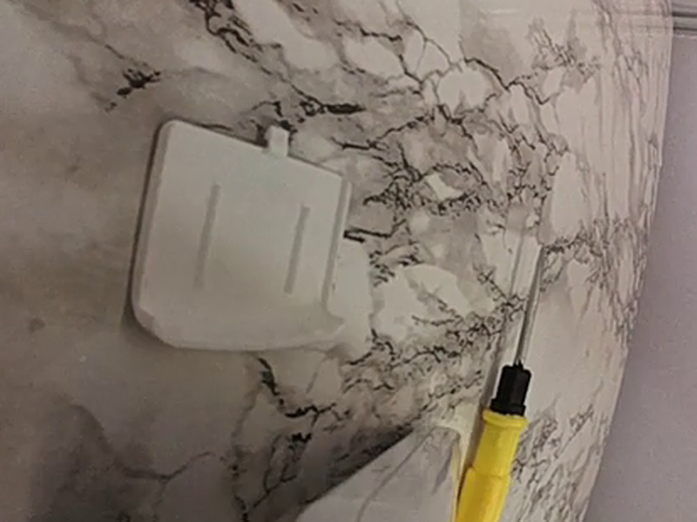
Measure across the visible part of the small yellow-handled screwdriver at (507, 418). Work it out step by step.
Actual size ~ 1.7 cm
Endpoints: (482, 412), (523, 423)
Size in pixels = sqrt((523 - 482)**2 + (423 - 412)**2) = 42 px
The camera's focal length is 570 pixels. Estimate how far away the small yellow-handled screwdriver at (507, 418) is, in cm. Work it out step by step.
Distance from the camera = focal length * actual size / size in pixels = 570 * 1.7 / 42 = 23.1 cm
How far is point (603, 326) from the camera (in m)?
0.430
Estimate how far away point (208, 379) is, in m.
0.101
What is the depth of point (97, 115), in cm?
7.3
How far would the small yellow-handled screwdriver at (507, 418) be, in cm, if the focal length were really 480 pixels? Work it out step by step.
Distance from the camera = focal length * actual size / size in pixels = 480 * 1.7 / 42 = 19.4 cm
